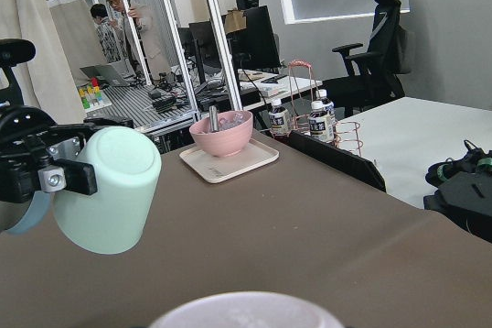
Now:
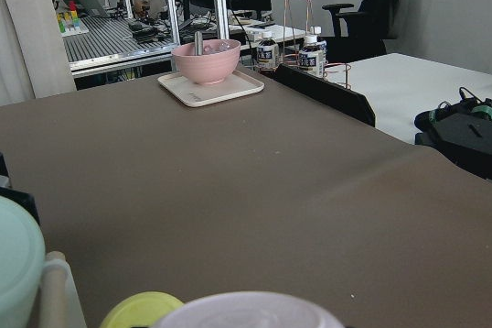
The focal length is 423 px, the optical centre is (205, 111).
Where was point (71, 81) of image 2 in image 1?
hidden
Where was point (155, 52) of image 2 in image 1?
[175, 120]
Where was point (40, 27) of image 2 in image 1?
[67, 112]
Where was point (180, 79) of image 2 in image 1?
[200, 152]
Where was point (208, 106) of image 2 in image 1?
[229, 181]
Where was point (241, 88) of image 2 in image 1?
[258, 158]
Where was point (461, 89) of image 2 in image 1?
[465, 141]
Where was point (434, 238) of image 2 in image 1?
[443, 312]
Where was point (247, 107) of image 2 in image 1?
[264, 179]
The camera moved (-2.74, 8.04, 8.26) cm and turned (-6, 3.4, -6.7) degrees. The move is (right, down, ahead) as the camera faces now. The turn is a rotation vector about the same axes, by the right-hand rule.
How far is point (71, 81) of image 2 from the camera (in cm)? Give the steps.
Same point in image 1: hidden, so can't triangulate
Depth by eye ≈ 183.1 cm
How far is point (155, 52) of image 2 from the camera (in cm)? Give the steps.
Same point in image 1: (175, 120)
Lens distortion: small
Corrected for the turn = (175, 120) rotated by (6, -3.4, 6.7) degrees = (151, 71)
Disparity in y = 71 - 52 = 19 px
Pixels from centre = 71 - 111 = -40 px
Depth = (focal length × move down - pixels from centre × move ahead) / disparity = (423 × 8.04 - (-40) × 8.26) / 19 = (3400.92 - (-330.4)) / 19 = 3731.32 / 19 = 196.4 cm
